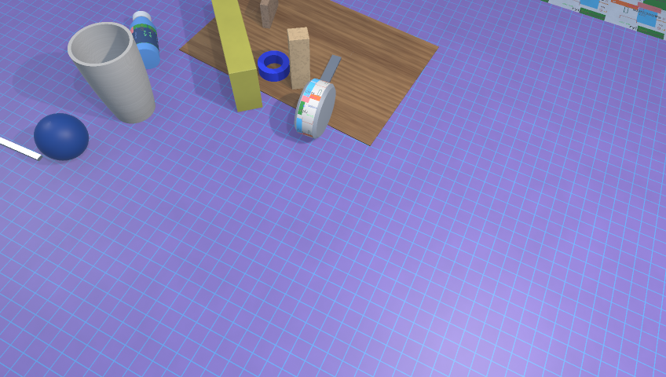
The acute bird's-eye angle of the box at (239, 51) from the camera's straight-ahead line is 19 deg.
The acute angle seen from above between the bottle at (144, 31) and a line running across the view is 75 deg.
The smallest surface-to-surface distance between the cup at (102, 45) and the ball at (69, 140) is 4.2 centimeters.
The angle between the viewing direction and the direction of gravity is 30 deg.
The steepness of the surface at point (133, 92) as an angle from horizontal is 85 deg.
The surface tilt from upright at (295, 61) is 0 deg.
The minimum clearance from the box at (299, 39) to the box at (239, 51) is 5.5 centimeters.
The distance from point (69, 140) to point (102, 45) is 14.6 centimeters.
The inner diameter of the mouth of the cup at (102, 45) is 7.5 centimeters.
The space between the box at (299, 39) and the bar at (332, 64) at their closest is 1.1 centimeters.
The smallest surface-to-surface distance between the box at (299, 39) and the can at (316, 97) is 3.8 centimeters.
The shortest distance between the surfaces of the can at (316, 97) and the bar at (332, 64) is 4.3 centimeters.
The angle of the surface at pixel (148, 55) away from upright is 0 deg.
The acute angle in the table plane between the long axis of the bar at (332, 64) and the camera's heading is 16 deg.
